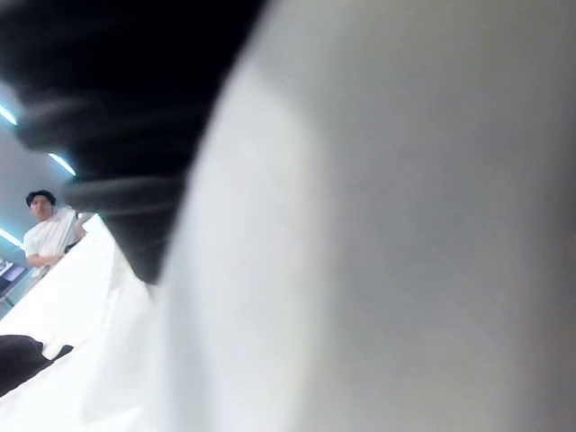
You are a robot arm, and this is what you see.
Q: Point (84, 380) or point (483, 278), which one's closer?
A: point (483, 278)
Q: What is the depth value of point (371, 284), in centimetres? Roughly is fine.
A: 7
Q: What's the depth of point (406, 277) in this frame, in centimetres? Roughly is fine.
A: 7
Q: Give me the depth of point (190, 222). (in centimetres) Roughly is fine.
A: 7
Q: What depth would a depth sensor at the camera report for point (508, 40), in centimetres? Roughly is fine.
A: 6
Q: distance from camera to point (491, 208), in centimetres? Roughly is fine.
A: 7
